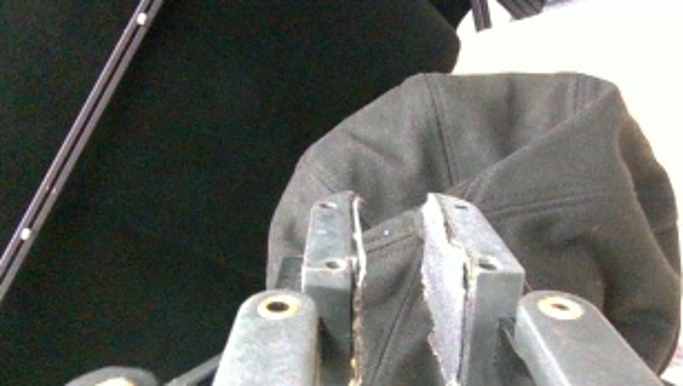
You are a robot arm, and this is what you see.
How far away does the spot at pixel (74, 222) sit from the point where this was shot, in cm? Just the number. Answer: 108
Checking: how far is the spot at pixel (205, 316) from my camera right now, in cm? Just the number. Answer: 125
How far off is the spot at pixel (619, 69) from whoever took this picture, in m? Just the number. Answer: 0.46
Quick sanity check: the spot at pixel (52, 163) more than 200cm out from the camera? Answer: No.
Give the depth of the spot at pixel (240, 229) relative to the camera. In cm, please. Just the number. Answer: 124
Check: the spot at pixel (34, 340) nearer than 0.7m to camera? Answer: No.
